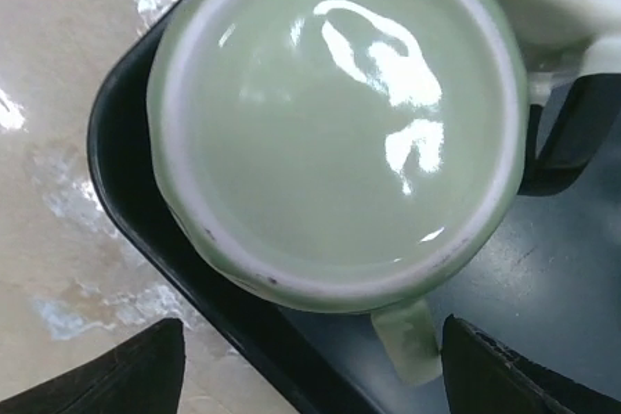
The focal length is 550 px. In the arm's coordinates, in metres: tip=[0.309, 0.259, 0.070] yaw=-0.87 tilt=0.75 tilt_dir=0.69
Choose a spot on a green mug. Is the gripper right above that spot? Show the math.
Green mug: pixel (334, 104)
Where the gripper would land: (311, 293)
Offset right in the image ≈ 0.005 m
Offset up in the image ≈ 0.055 m
Image right, in the arm's axes = (cos(yaw), sin(yaw)) = (cos(-0.87), sin(-0.87)) = (0.645, -0.764)
Image up, in the arm's axes = (-sin(yaw), cos(yaw)) = (0.764, 0.645)
Move = offset right * image right + offset up * image up = 0.005 * (0.645, -0.764) + 0.055 * (0.764, 0.645) = (0.045, 0.032) m
Goal = tip + move = (0.309, 0.259) + (0.045, 0.032) = (0.354, 0.291) m
Distance to move = sqrt(0.045^2 + 0.032^2) = 0.055 m
Lined up (within 0.02 m)? 0.055 >= 0.02, so no
